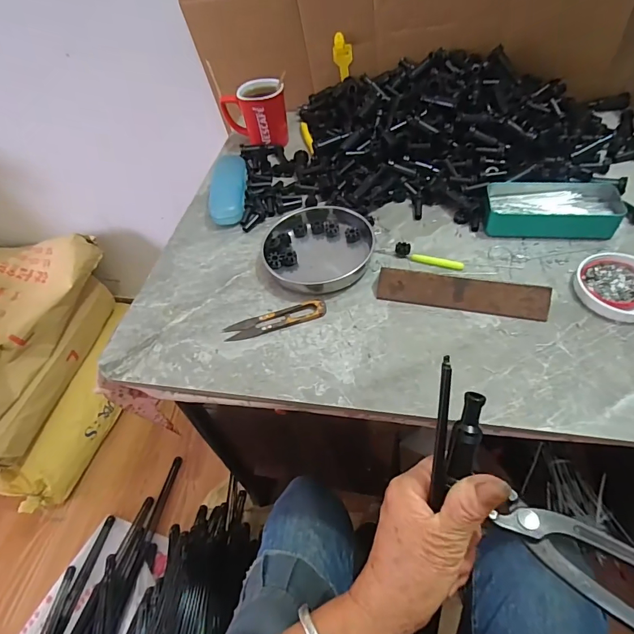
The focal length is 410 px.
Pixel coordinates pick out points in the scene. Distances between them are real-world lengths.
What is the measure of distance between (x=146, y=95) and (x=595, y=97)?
157.4 cm

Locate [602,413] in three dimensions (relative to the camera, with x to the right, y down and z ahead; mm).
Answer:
(262, 89, 378)

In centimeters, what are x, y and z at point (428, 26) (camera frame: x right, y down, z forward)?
(19.0, -49.5, 70.0)

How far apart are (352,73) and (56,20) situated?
125.3 centimetres

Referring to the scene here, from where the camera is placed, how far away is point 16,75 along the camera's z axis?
1335mm

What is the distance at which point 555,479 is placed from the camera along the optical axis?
1.051m

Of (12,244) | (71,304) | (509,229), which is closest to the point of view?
(509,229)

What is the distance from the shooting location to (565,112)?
0.634 m

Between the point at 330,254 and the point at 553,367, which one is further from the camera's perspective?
the point at 330,254

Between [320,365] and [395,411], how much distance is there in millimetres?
91

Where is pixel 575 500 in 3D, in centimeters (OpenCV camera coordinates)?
(62.5, 44.4, 99.1)

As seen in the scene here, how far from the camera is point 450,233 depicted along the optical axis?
548 mm

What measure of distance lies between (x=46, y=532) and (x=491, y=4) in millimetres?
1616

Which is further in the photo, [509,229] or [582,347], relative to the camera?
[509,229]

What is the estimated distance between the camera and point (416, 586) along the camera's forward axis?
25.1 centimetres

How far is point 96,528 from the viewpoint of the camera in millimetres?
1140

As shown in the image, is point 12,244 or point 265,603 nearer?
point 265,603

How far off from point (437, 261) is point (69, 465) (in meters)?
1.183

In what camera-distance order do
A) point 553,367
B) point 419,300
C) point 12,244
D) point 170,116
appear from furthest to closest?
1. point 170,116
2. point 12,244
3. point 419,300
4. point 553,367

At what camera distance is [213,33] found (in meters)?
0.766

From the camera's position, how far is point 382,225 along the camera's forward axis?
570 millimetres

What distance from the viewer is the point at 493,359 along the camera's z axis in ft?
1.386

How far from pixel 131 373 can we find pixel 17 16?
150.2 centimetres
